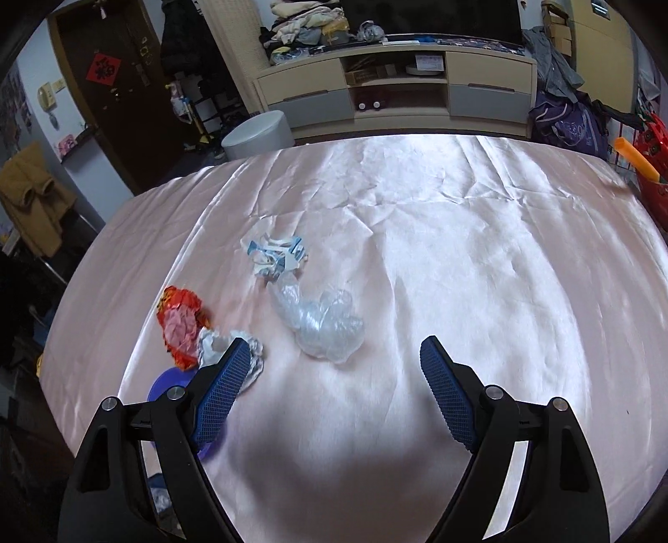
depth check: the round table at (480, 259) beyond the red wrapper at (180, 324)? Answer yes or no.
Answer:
Yes
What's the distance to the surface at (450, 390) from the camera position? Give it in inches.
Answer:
Approx. 3.2 in
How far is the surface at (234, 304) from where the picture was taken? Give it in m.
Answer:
Approx. 0.202 m
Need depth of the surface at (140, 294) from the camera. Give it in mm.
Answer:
Approx. 244 mm
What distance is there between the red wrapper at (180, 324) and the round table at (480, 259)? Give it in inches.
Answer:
Approx. 8.7 in
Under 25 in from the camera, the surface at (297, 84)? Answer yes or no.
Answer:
No
